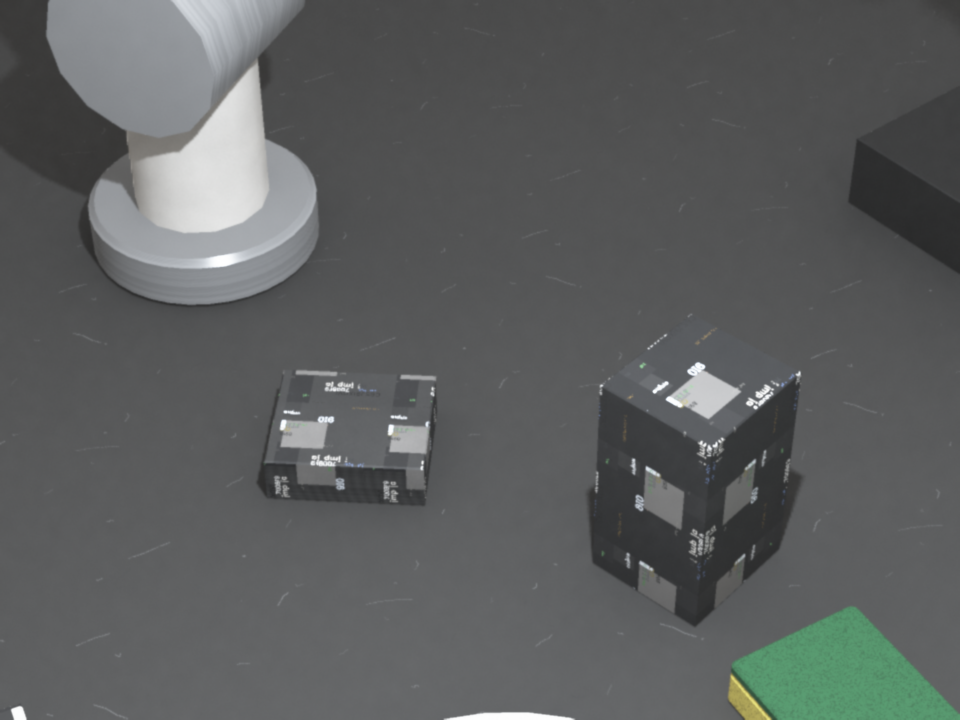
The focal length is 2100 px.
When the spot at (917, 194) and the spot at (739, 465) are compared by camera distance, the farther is the spot at (917, 194).
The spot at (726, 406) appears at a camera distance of 98.9cm.
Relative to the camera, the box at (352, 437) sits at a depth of 111.5cm.
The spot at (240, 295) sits 123.9cm from the camera.
